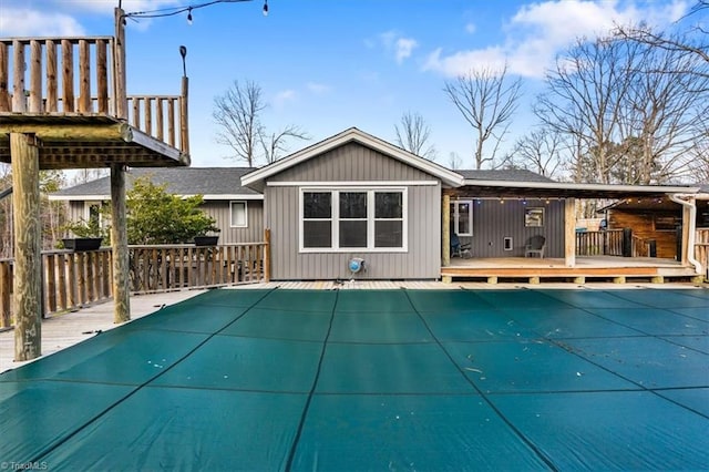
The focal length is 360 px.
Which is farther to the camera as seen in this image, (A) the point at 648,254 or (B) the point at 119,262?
(A) the point at 648,254

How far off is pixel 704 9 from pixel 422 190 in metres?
9.74

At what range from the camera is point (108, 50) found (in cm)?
396

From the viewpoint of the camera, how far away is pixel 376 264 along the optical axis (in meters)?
8.91

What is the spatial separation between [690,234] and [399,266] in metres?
7.22

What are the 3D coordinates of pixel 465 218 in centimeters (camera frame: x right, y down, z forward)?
(372, -57, 1206)

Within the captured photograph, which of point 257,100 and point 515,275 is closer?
point 515,275

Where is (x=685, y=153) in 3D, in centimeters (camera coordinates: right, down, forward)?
(1717, -428, 1873)

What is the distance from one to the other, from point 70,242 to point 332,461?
19.4 ft

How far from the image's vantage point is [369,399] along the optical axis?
2.97 m

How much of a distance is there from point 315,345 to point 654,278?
30.1 feet

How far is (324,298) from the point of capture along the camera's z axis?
7.02 m

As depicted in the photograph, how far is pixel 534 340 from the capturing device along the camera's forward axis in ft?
14.8

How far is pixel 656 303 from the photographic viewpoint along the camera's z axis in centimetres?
665

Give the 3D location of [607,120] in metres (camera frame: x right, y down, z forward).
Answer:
(14.93, -6.83, 21.28)

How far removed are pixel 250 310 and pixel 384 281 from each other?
3758mm

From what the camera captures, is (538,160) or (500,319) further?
(538,160)

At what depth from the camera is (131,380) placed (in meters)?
3.28

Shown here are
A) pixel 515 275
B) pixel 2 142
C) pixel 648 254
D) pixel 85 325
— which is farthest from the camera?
pixel 648 254

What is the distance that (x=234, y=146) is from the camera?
963 inches

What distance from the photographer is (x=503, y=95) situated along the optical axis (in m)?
23.7

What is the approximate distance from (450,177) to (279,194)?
4.14 meters

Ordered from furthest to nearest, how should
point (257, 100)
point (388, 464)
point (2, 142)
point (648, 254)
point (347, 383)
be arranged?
point (257, 100) > point (648, 254) > point (2, 142) > point (347, 383) > point (388, 464)
